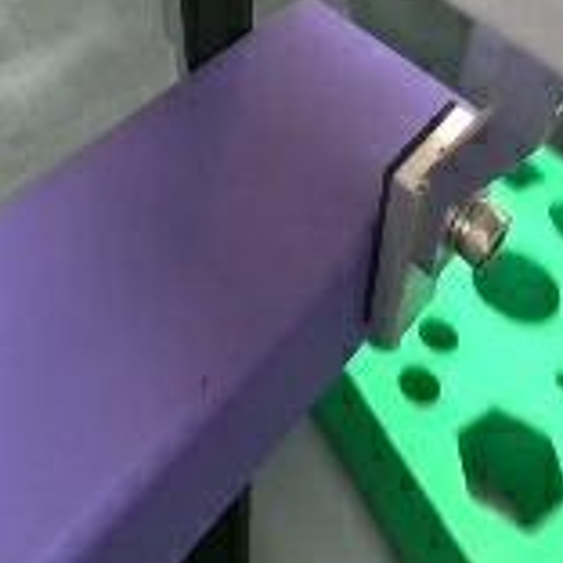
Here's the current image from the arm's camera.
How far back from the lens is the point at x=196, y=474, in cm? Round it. 10 cm
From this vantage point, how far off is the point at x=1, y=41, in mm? 436 mm
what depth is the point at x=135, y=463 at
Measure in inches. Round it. 4 in
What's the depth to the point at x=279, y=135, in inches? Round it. 5 in
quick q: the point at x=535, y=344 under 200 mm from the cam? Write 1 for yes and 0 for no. 0
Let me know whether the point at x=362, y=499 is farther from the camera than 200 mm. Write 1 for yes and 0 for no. 1
